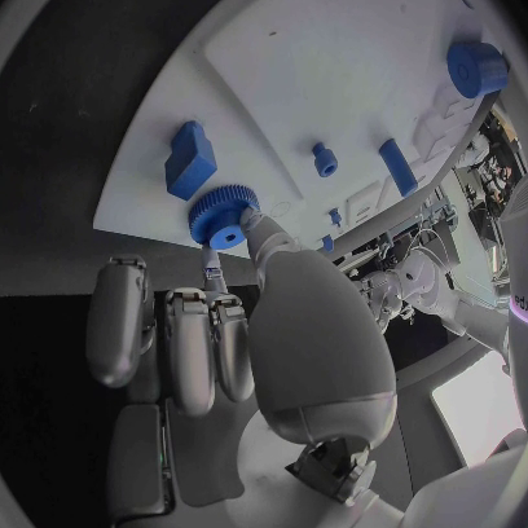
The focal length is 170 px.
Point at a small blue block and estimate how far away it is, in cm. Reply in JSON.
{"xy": [190, 163], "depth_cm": 6.0}
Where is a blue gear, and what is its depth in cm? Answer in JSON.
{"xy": [214, 219], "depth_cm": 12.3}
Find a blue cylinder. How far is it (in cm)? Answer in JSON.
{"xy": [391, 154], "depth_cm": 9.7}
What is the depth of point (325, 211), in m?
0.216
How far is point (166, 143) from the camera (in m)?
0.071
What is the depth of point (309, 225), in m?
0.240
